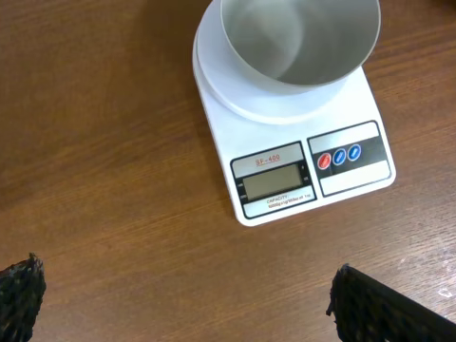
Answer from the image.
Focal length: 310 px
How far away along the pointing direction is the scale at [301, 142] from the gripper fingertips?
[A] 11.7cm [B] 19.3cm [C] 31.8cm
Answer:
B
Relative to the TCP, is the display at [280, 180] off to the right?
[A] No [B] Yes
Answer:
B
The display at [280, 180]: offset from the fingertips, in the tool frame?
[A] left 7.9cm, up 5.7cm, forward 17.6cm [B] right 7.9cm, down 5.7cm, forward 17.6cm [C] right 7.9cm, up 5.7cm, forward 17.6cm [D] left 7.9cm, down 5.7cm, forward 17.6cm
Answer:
B
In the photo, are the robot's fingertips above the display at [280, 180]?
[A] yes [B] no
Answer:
B
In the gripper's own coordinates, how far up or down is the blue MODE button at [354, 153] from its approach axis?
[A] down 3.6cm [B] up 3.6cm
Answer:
A
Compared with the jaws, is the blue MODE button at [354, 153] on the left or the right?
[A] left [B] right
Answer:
B
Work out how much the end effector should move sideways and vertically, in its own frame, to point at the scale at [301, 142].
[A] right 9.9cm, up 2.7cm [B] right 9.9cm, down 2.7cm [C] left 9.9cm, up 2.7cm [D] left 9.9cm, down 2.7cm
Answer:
B
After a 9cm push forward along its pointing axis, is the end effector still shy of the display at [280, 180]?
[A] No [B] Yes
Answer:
B
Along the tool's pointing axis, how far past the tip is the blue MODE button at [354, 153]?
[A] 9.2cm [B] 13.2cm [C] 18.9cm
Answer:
C
